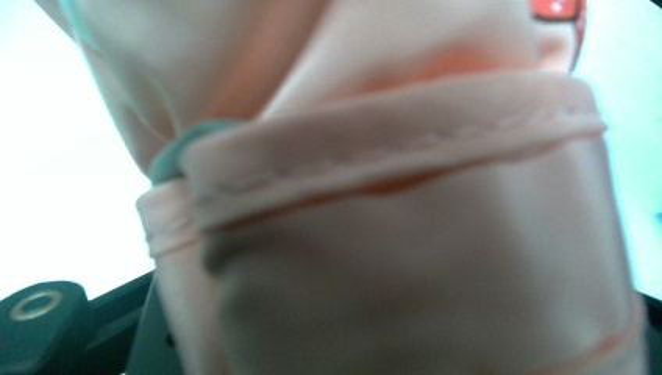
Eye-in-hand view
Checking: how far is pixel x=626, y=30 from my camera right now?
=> Pixel x=626, y=30 sits 360 millimetres from the camera.
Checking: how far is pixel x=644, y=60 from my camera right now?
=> Pixel x=644, y=60 sits 348 millimetres from the camera.
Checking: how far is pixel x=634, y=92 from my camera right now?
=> Pixel x=634, y=92 sits 335 millimetres from the camera.
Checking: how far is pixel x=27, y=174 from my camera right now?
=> Pixel x=27, y=174 sits 283 millimetres from the camera.
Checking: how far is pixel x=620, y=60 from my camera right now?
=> Pixel x=620, y=60 sits 347 millimetres from the camera.
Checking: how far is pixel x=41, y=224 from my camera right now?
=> Pixel x=41, y=224 sits 270 millimetres from the camera.
